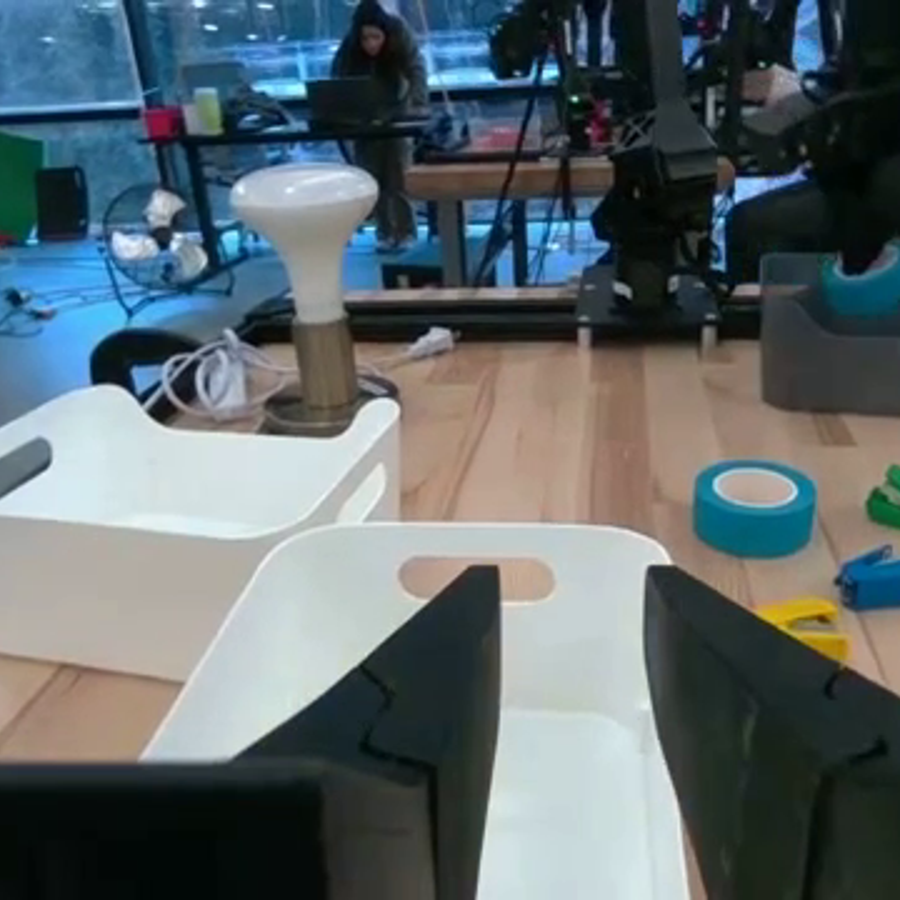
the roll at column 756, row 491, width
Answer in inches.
2.3 inches
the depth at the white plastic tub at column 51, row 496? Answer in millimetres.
420 millimetres
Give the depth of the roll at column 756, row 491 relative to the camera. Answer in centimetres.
42.1 centimetres
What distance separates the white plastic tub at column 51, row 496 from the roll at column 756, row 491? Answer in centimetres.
36.7 centimetres
